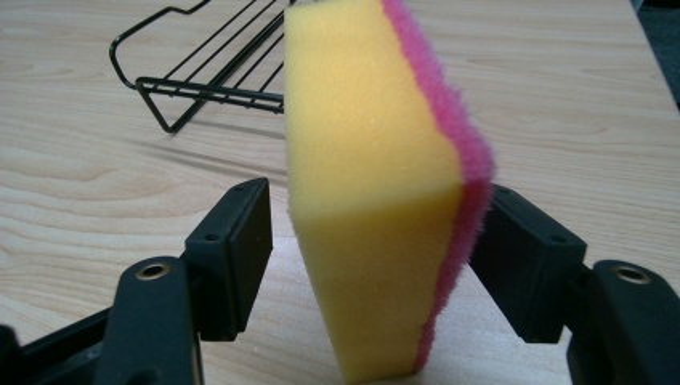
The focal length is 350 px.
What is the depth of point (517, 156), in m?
0.194
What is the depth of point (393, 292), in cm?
7.1
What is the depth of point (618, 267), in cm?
6.7
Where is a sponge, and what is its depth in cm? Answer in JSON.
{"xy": [390, 164], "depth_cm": 5.3}
